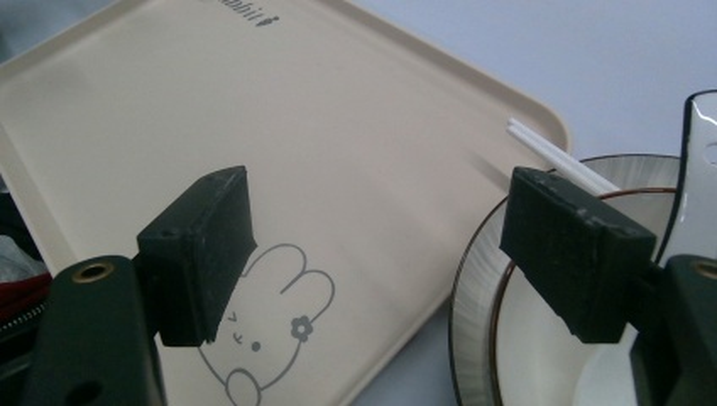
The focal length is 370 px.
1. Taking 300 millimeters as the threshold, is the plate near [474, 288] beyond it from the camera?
No
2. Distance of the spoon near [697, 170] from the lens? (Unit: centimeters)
11.1
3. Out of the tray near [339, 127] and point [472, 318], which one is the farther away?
tray near [339, 127]
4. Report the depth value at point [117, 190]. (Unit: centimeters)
23.7
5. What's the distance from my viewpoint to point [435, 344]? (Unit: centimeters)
16.8
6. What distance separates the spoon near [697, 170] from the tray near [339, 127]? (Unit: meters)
0.176
